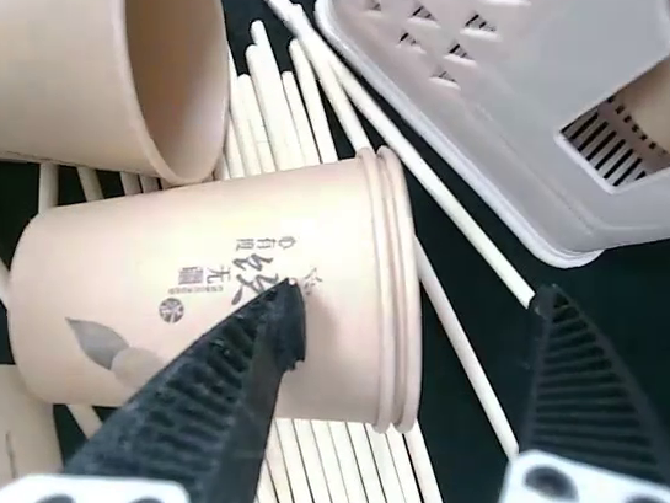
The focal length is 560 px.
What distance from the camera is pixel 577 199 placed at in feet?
0.568

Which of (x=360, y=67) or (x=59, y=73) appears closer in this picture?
(x=59, y=73)

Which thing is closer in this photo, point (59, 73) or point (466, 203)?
point (59, 73)

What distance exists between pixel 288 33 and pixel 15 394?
148 mm

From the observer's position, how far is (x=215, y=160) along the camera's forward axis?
0.605ft

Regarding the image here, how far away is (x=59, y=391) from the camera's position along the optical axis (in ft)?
0.537

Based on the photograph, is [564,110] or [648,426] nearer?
[648,426]

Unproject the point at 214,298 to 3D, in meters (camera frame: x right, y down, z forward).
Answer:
(-0.031, 0.012, 0.143)

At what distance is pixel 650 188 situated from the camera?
14.5 centimetres

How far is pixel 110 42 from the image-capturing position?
0.400 ft

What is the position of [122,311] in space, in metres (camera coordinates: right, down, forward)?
(-0.056, 0.016, 0.149)

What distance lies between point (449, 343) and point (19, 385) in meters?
0.138

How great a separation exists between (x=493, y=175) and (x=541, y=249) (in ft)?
0.105

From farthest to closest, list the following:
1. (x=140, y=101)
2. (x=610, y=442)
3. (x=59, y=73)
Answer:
(x=140, y=101), (x=59, y=73), (x=610, y=442)

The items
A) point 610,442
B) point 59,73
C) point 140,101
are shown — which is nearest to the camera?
point 610,442

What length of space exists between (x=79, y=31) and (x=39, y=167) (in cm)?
7.8

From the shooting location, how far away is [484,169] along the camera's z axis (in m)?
0.194

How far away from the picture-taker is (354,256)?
137 millimetres

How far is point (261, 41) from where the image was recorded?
190mm

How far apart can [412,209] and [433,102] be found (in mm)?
37

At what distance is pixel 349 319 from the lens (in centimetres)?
13.6

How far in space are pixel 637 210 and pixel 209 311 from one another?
0.120 metres

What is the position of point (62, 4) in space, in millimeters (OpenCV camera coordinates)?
(-61, -55, 123)
